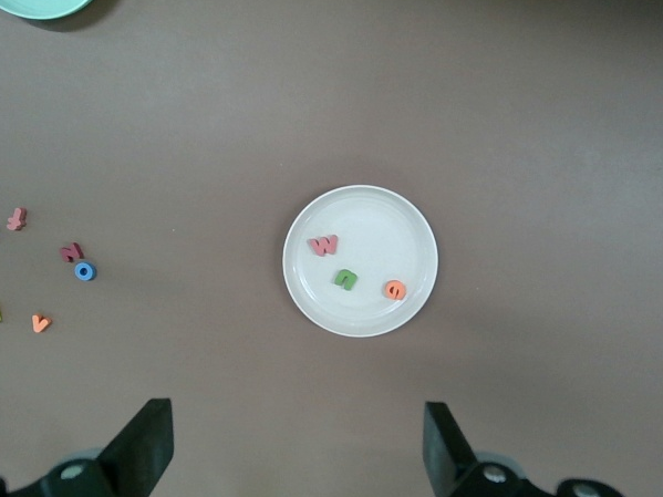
which one is more distant the point at (661, 205) or the point at (22, 446)
Answer in a sentence. -> Comparing the point at (22, 446) and the point at (661, 205), the more distant object is the point at (22, 446).
Depth estimate for the point at (615, 231), please. (in m) No need to be exact. Answer in a sentence. -> From where the picture was taken, the point at (615, 231) is about 0.55 metres away.
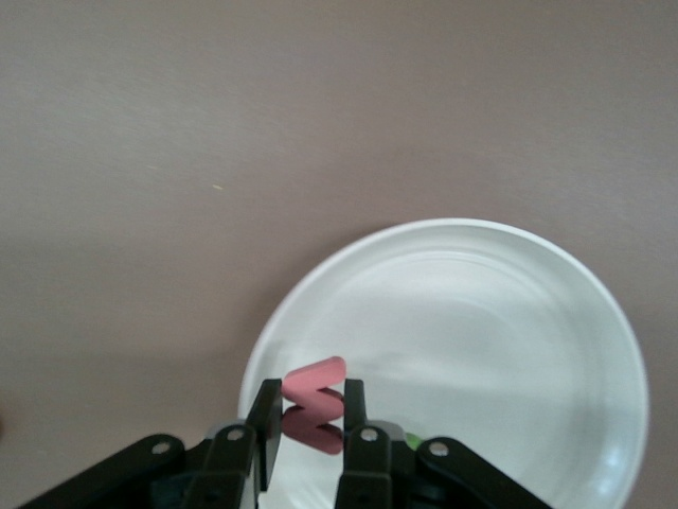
which one is more distant the point at (557, 411) or the point at (386, 453)
Answer in a sentence. -> Comparing the point at (386, 453) and the point at (557, 411), the more distant object is the point at (557, 411).
Depth estimate for the point at (192, 150), please. (in m) No need to be exact. Answer in a sentence. -> From where the picture was taken, the point at (192, 150) is about 0.20 metres away.
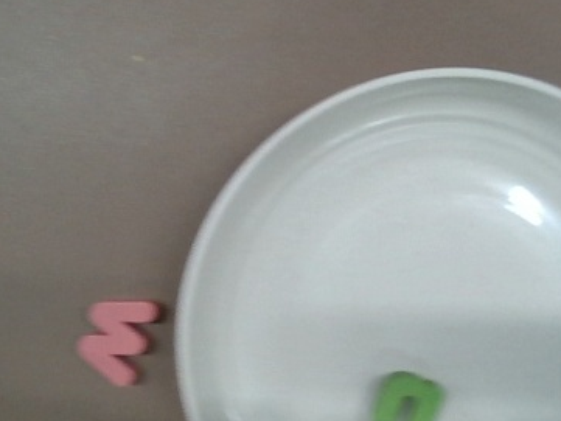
Depth estimate for the point at (294, 322), please. (in m) No need to be exact. Answer in a sentence. -> From where the picture was taken, the point at (294, 322) is about 0.23 metres away.
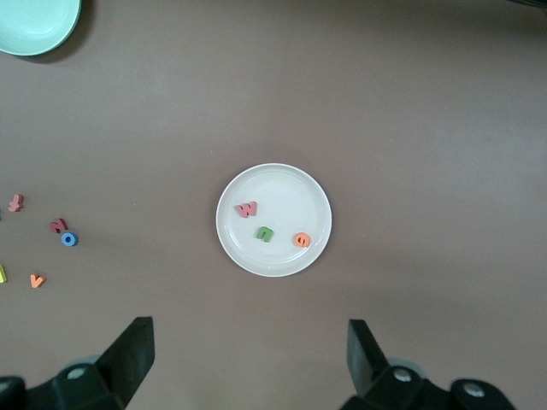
Depth estimate for the point at (266, 397), please. (in m) No need to be exact. Answer in a sentence. -> From where the picture was taken, the point at (266, 397) is about 0.64 metres away.
